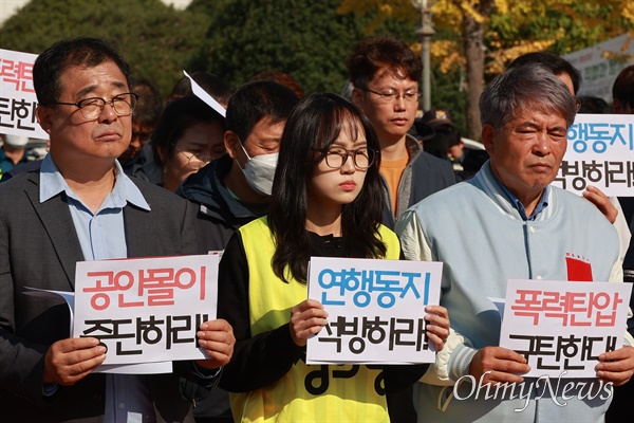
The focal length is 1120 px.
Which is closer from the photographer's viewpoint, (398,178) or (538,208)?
(538,208)

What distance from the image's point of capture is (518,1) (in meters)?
20.0

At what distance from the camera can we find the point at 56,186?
13.2 feet

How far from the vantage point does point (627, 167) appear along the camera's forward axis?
5.47 metres

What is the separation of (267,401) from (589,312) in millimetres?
1229

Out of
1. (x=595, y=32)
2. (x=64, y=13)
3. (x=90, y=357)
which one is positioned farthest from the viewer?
(x=64, y=13)

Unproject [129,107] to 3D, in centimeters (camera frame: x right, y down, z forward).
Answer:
(-70, -39, 417)

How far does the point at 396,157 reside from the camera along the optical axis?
6199 mm

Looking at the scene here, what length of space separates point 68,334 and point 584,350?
1.89 metres

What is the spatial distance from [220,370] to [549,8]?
61.7ft

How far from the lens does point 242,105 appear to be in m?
5.26

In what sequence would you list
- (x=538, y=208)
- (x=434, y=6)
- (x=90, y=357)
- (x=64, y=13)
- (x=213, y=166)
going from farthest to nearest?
(x=64, y=13) > (x=434, y=6) > (x=213, y=166) > (x=538, y=208) > (x=90, y=357)

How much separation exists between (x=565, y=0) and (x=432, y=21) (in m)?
2.96

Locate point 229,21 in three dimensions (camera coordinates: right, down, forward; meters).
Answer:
(-2.75, -5.99, 35.28)

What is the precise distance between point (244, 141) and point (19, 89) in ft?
6.04

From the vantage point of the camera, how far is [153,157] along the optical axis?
6508mm

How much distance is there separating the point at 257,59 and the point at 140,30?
1470 centimetres

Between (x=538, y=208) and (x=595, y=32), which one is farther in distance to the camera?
(x=595, y=32)

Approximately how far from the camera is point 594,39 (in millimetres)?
31938

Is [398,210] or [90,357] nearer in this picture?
[90,357]

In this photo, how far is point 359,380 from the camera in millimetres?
4039

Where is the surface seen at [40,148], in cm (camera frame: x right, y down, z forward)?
(-488, -111, 1970)

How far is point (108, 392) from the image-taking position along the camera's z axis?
3971 millimetres
